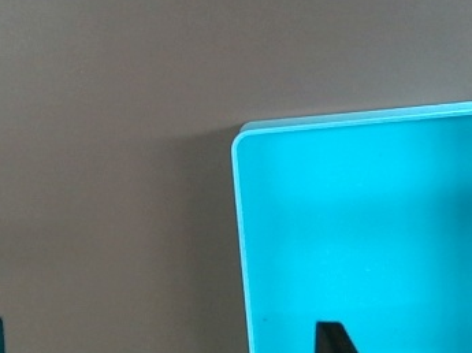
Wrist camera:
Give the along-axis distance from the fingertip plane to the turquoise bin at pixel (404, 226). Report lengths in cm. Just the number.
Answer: 32.6
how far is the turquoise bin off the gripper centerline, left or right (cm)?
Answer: right by 20.7
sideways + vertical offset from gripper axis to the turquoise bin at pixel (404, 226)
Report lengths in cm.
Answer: right by 20.7 / down by 6.0
